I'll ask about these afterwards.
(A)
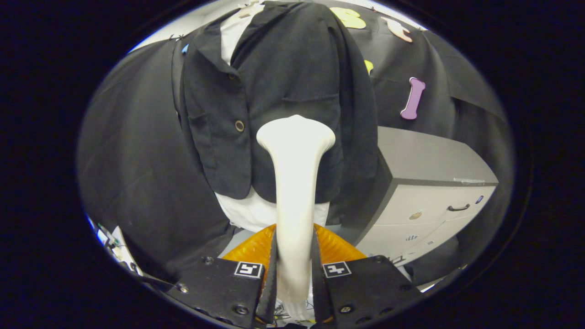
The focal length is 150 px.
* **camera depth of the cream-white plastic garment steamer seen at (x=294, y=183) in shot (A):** 0.127 m
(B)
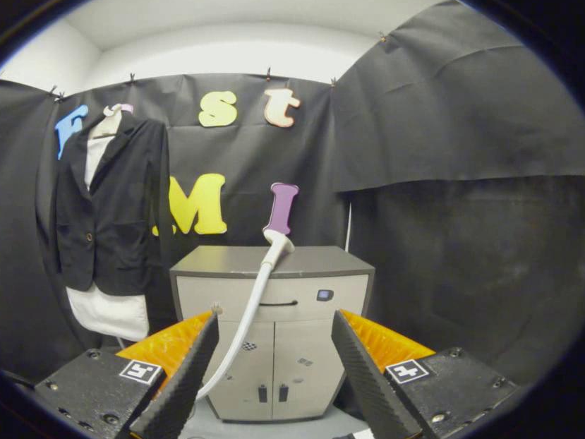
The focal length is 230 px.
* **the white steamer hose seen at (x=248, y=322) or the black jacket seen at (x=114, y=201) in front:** The white steamer hose
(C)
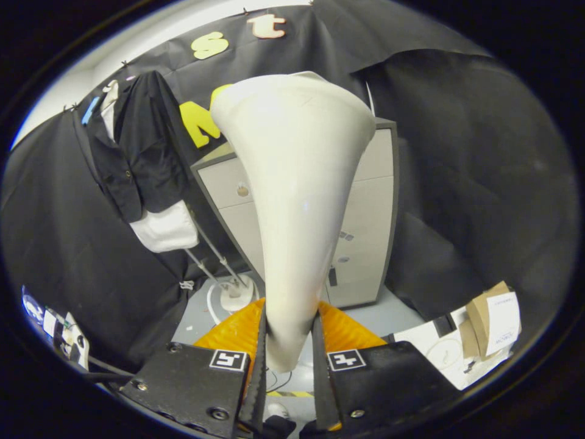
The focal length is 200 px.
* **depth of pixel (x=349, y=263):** 0.614 m
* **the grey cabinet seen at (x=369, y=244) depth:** 0.555 m
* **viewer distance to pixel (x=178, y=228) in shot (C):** 0.548 m
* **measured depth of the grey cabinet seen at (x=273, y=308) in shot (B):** 0.539 m
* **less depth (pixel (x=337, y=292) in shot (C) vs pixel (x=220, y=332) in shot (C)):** Pixel (x=220, y=332) in shot (C)
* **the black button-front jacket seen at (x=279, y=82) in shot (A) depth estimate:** 0.215 m
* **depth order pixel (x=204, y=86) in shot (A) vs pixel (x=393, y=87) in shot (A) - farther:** Pixel (x=393, y=87) in shot (A)
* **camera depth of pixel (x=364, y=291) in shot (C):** 0.747 m
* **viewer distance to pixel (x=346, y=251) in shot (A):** 0.084 m
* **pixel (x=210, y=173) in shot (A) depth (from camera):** 0.364 m
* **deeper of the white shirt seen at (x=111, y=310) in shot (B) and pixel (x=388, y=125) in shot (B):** Pixel (x=388, y=125) in shot (B)
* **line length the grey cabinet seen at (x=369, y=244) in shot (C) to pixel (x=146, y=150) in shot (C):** 0.740 m
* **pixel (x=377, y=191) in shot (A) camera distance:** 0.285 m
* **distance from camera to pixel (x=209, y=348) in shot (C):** 0.062 m
